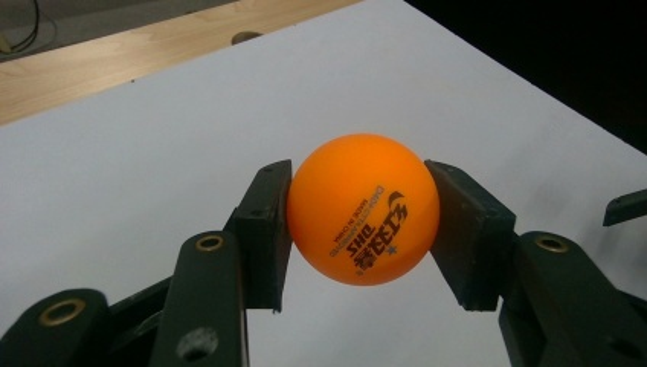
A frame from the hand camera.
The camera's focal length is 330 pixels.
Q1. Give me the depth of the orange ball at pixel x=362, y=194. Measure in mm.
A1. Around 81 mm

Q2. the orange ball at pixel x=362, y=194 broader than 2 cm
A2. Yes

